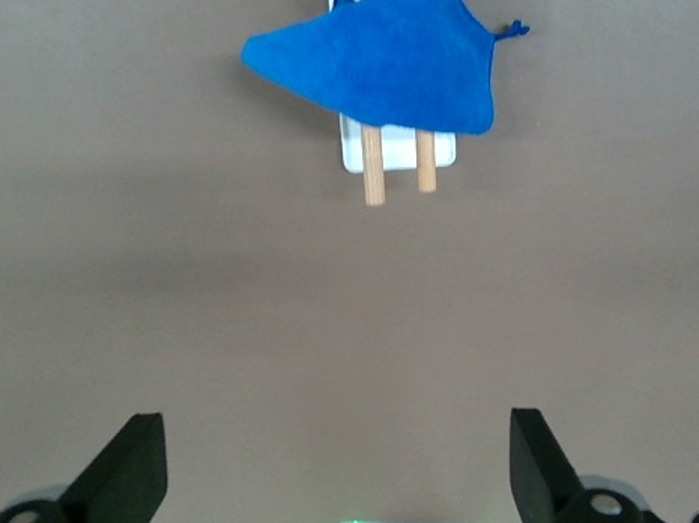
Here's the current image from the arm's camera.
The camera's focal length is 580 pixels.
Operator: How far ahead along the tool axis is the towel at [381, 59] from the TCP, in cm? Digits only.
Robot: 23.7
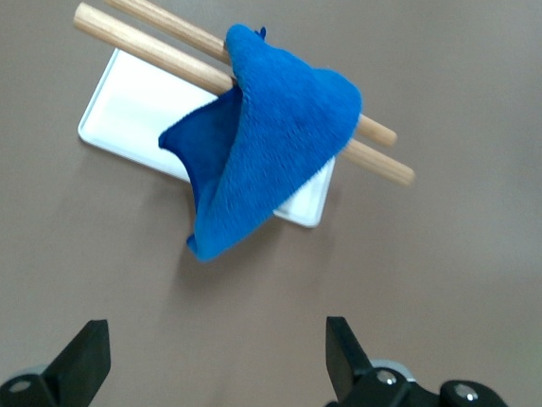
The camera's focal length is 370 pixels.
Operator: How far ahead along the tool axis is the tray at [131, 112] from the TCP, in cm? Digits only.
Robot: 18.1
